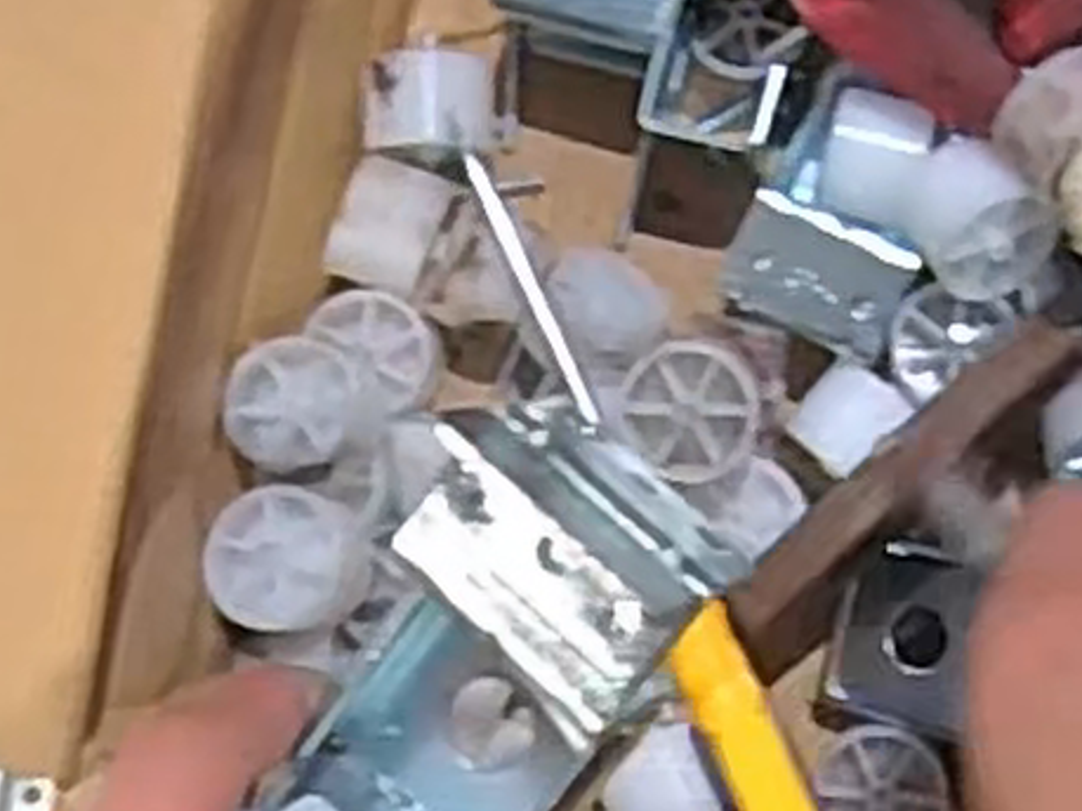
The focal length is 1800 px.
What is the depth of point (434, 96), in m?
0.473
